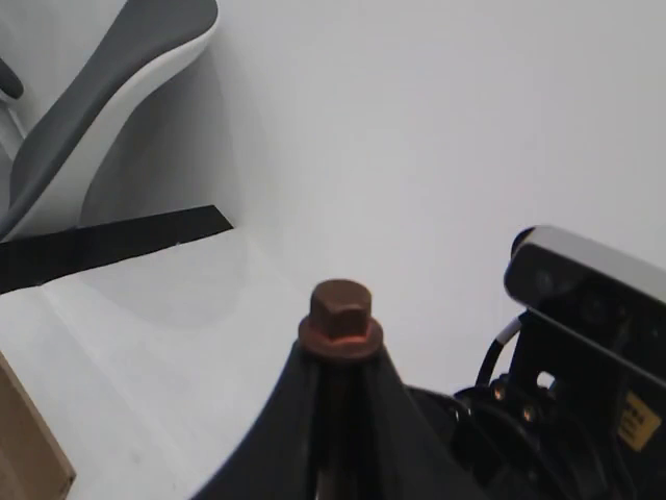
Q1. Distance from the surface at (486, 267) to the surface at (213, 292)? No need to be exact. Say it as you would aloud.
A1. Two hundred ninety-one millimetres.

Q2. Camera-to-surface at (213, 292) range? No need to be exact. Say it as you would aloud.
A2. Five hundred seventy millimetres.

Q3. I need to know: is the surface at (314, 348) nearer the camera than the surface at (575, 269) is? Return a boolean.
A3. True

